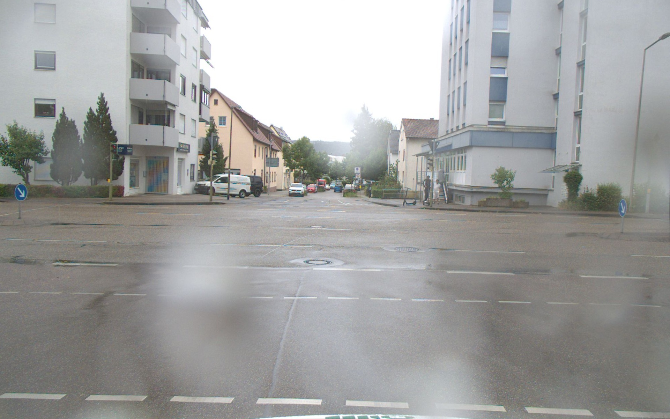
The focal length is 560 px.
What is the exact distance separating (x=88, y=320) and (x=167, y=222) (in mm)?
14958

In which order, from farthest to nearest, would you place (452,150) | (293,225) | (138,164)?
(452,150) > (138,164) > (293,225)

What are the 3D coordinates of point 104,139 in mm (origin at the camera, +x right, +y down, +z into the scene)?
(-13991, -3730, 33342)

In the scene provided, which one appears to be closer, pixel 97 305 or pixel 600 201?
pixel 97 305

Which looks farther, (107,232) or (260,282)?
(107,232)

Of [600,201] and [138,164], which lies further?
[138,164]

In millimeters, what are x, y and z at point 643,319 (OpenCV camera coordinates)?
(4258, 1515, 7913)

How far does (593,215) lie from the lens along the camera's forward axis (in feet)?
93.8

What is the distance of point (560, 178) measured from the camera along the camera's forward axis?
35.5 meters

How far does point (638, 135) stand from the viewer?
32015mm

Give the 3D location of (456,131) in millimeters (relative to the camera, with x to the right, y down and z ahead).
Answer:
(8951, -5502, 43563)

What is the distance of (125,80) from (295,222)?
18718mm

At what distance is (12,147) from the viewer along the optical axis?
32923mm

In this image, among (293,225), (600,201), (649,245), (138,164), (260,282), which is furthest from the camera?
(138,164)

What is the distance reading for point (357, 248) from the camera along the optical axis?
1582 cm

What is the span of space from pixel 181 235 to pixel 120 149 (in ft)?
63.7

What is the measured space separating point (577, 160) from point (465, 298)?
27.3 m

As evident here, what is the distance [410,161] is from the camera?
74.6 meters

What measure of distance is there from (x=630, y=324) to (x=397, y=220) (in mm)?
16661

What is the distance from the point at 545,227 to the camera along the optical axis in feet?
73.7

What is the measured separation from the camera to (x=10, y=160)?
3175 centimetres

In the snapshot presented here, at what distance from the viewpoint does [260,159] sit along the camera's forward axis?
72945 mm

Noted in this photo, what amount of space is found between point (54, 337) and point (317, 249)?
367 inches
